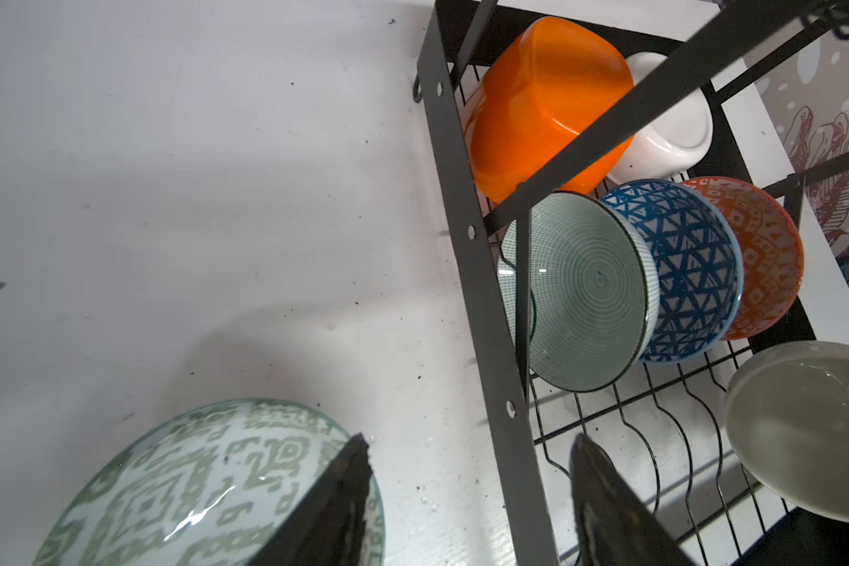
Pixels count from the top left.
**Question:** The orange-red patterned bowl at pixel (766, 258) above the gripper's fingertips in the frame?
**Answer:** yes

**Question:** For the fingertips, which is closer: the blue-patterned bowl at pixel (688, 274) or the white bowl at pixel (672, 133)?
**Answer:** blue-patterned bowl

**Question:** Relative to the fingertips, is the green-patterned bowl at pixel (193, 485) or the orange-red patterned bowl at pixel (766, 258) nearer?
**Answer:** green-patterned bowl

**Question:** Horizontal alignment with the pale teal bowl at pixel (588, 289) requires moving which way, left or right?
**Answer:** right

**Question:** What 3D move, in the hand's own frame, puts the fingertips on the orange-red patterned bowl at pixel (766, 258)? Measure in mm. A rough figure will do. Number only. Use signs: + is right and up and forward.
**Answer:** 223, -26, 159

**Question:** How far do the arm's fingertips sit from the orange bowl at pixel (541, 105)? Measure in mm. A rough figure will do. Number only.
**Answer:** 168

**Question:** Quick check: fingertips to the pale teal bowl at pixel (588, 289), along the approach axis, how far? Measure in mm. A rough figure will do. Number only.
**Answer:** 112

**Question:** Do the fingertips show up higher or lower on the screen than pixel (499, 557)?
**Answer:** higher

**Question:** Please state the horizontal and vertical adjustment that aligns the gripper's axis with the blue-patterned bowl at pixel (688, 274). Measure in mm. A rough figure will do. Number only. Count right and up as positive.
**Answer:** 156, -29

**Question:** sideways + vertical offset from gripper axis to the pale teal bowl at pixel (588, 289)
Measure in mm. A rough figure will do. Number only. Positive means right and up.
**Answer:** 75, -21

